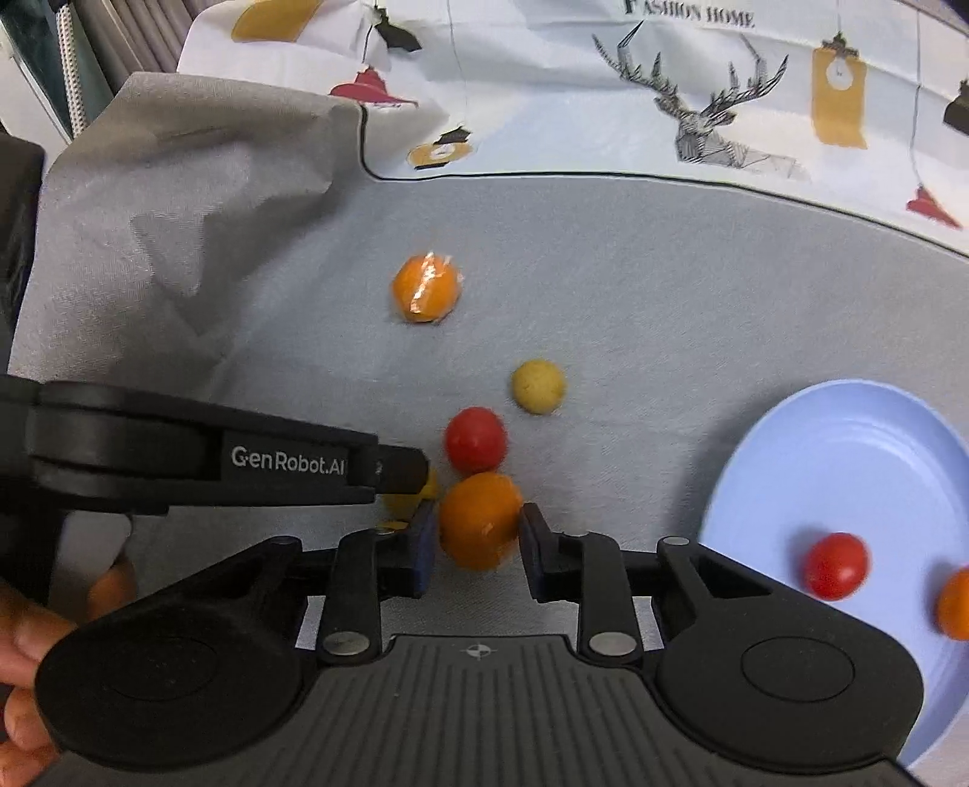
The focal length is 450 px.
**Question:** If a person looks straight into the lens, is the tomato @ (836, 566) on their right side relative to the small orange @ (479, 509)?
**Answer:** No.

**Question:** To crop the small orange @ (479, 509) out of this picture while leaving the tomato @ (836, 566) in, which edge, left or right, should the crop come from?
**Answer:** Left.

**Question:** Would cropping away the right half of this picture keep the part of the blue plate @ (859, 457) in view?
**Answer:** No.

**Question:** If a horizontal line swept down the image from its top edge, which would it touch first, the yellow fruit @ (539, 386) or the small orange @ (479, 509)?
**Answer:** The yellow fruit.

